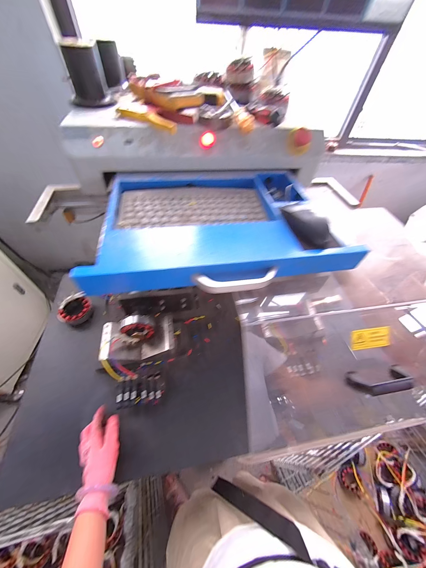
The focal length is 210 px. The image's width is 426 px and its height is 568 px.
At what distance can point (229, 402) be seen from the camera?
551 millimetres

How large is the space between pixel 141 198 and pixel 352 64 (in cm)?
134.8

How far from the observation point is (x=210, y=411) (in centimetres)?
53.1

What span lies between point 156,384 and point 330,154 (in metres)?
1.422

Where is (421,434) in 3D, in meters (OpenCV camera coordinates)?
(0.868, 0.627, 0.874)

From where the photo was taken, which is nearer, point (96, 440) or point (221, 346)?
point (96, 440)

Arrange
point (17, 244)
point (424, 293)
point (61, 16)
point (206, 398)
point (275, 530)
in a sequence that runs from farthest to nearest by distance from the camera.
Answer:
point (17, 244) > point (424, 293) > point (61, 16) > point (206, 398) > point (275, 530)

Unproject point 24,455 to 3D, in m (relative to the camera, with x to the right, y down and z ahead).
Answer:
(-0.392, 0.356, 0.436)

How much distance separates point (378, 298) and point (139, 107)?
4.311 feet

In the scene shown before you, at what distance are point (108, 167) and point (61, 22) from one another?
35.21 inches

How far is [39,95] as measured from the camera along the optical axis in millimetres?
1042

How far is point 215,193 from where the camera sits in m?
0.468

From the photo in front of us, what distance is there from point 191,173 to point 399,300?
1423 millimetres

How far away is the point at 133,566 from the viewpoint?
0.566m

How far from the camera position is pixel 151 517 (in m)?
0.729

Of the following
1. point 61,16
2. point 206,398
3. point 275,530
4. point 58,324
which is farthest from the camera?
point 61,16

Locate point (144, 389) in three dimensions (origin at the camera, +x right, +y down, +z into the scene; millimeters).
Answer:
(-167, 257, 514)

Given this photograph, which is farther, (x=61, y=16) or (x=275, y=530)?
(x=61, y=16)

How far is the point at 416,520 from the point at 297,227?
1.240 meters

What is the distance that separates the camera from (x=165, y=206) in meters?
0.432

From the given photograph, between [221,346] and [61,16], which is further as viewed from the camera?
[61,16]

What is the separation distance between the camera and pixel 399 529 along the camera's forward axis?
79.8cm

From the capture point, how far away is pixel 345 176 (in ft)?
4.143
